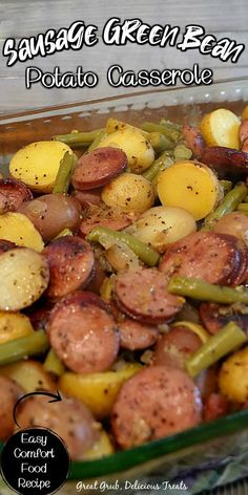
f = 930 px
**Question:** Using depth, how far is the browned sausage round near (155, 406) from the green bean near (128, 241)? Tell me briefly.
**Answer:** About 104 mm.

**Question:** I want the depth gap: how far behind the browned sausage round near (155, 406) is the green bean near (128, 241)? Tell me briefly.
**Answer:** Just about 79 mm.

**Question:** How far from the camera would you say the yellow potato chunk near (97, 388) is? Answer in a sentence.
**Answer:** The yellow potato chunk near (97, 388) sits about 391 mm away.

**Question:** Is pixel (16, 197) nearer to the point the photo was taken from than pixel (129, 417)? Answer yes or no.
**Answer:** No.

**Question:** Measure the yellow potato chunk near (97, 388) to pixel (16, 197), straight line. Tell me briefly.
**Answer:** Looks like 157 mm.

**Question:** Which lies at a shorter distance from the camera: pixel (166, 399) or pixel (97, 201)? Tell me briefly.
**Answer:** Looks like pixel (166, 399).

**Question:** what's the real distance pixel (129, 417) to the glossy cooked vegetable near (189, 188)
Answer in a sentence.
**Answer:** I get 157 mm.

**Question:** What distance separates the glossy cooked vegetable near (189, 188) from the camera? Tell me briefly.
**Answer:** Around 496 mm.

